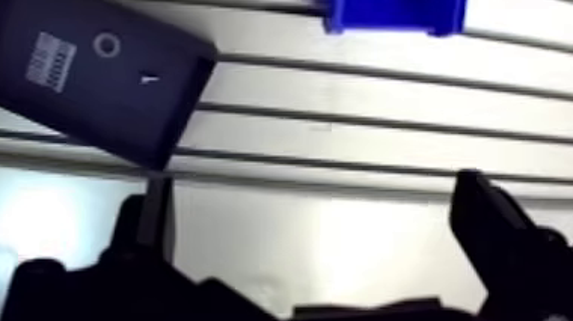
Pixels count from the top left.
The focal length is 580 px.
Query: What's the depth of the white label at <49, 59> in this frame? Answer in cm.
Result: Around 47.9 cm.
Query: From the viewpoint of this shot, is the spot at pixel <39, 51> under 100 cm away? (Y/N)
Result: Y
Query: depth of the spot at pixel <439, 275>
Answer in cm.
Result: It's about 63.6 cm away.
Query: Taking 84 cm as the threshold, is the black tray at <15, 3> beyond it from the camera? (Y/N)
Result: N
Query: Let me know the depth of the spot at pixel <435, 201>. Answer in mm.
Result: That's 586 mm.
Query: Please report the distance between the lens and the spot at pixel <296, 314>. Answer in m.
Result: Depth: 0.651 m.
